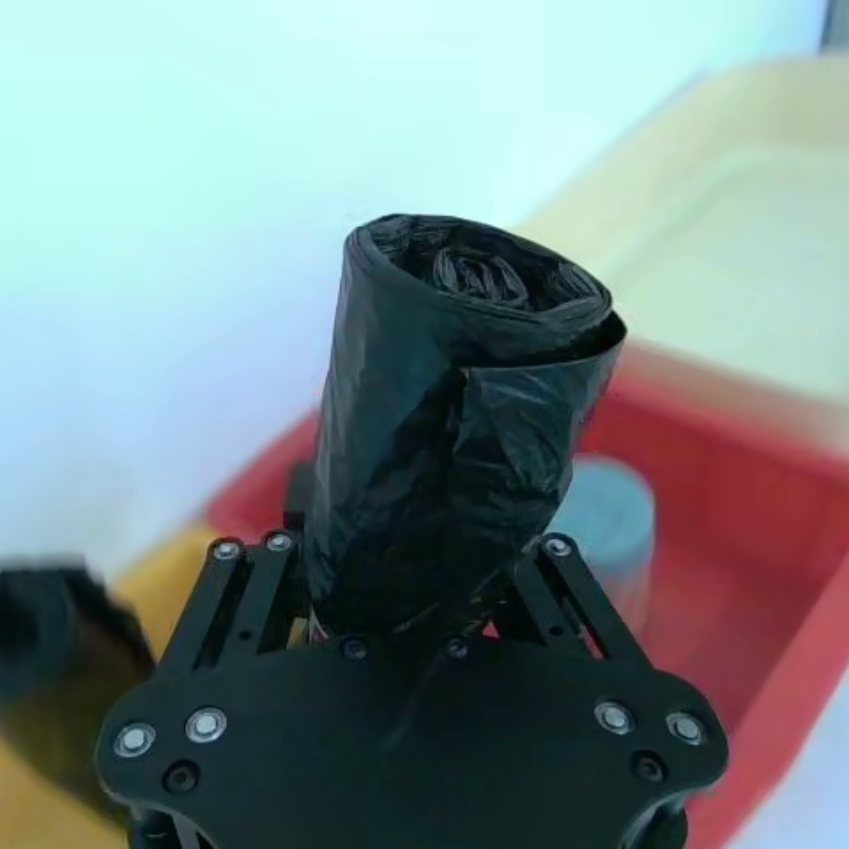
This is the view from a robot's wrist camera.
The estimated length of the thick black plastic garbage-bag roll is 0.073 metres.
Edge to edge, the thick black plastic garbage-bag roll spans 0.041 metres.
